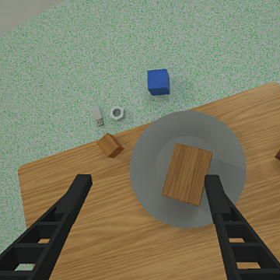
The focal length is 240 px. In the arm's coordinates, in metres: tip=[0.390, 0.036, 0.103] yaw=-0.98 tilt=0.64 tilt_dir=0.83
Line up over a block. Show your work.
Block: at (186, 174)
Spot straight below the gripper: (182, 179)
Gap right in the picture ≈ 0.006 m
Gap up in the picture ≈ 0.008 m
Picture right, in the arm's axes = (cos(yaw), sin(yaw)) = (cos(-0.98), sin(-0.98)) = (0.557, -0.830)
Picture up, in the arm's axes = (-sin(yaw), cos(yaw)) = (0.830, 0.557)
Move = gap right * picture right + gap up * picture up = 0.006 * (0.557, -0.830) + 0.008 * (0.830, 0.557) = (0.010, -0.001) m
New position = tip + move = (0.390, 0.036) + (0.010, -0.001) = (0.400, 0.035) m
Distance to move = sqrt(0.010^2 + (-0.001)^2) = 0.010 m
Lined up before the move (within 0.02 m)? 0.010 < 0.02, so yes
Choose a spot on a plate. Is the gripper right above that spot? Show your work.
Plate: at (158, 158)
Spot straight below the gripper: (182, 179)
Gap right in the picture ≈ -0.053 m
Gap up in the picture ≈ 0.039 m
Picture right, in the arm's axes = (cos(yaw), sin(yaw)) = (cos(-0.98), sin(-0.98)) = (0.557, -0.830)
Picture up, in the arm's axes = (-sin(yaw), cos(yaw)) = (0.830, 0.557)
Move = gap right * picture right + gap up * picture up = -0.053 * (0.557, -0.830) + 0.039 * (0.830, 0.557) = (0.003, 0.066) m
New position = tip + move = (0.390, 0.036) + (0.003, 0.066) = (0.393, 0.102) m
Distance to move = sqrt(0.003^2 + 0.066^2) = 0.066 m
Lined up (within 0.02 m)? 0.066 >= 0.02, so no
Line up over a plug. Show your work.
Plug: at (98, 115)
Spot straight below the gripper: (182, 179)
Gap right in the picture ≈ -0.172 m
Gap up in the picture ≈ 0.124 m
Picture right, in the arm's axes = (cos(yaw), sin(yaw)) = (cos(-0.98), sin(-0.98)) = (0.557, -0.830)
Picture up, in the arm's axes = (-sin(yaw), cos(yaw)) = (0.830, 0.557)
Move = gap right * picture right + gap up * picture up = -0.172 * (0.557, -0.830) + 0.124 * (0.830, 0.557) = (0.007, 0.212) m
New position = tip + move = (0.390, 0.036) + (0.007, 0.212) = (0.397, 0.248) m
Distance to move = sqrt(0.007^2 + 0.212^2) = 0.212 m
Lined up before the move (within 0.02 m)? 0.212 >= 0.02, so no
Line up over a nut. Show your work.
Nut: at (115, 110)
Spot straight below the gripper: (182, 179)
Gap right in the picture ≈ -0.138 m
Gap up in the picture ≈ 0.132 m
Picture right, in the arm's axes = (cos(yaw), sin(yaw)) = (cos(-0.98), sin(-0.98)) = (0.557, -0.830)
Picture up, in the arm's axes = (-sin(yaw), cos(yaw)) = (0.830, 0.557)
Move = gap right * picture right + gap up * picture up = -0.138 * (0.557, -0.830) + 0.132 * (0.830, 0.557) = (0.033, 0.188) m
New position = tip + move = (0.390, 0.036) + (0.033, 0.188) = (0.423, 0.224) m
Distance to move = sqrt(0.033^2 + 0.188^2) = 0.191 m
Lined up before the move (within 0.02 m)? 0.191 >= 0.02, so no
